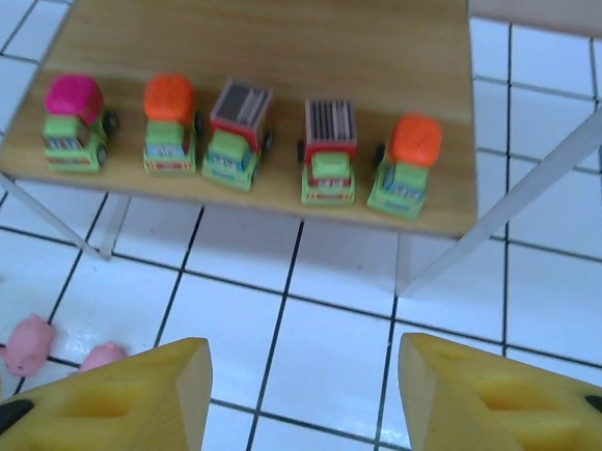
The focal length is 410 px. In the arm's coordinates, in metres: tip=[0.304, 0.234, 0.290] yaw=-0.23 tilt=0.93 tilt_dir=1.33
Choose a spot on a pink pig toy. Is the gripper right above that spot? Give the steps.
Pink pig toy: pixel (26, 353)
Going straight down, the gripper lands at: (298, 396)
Error right in the image ≈ -0.220 m
Error up in the image ≈ 0.033 m
Image right, in the arm's axes = (cos(yaw), sin(yaw)) = (cos(-0.23), sin(-0.23)) = (0.974, -0.228)
Image up, in the arm's axes = (-sin(yaw), cos(yaw)) = (0.228, 0.974)
Move = error right × image right + error up × image up = -0.220 × (0.974, -0.228) + 0.033 × (0.228, 0.974) = (-0.207, 0.082) m
New position = tip + move = (0.304, 0.234) + (-0.207, 0.082) = (0.097, 0.316) m
Distance to move = √((-0.207)² + 0.082²) = 0.223 m
Lined up (within 0.02 m)? 0.223 ≥ 0.02, so no
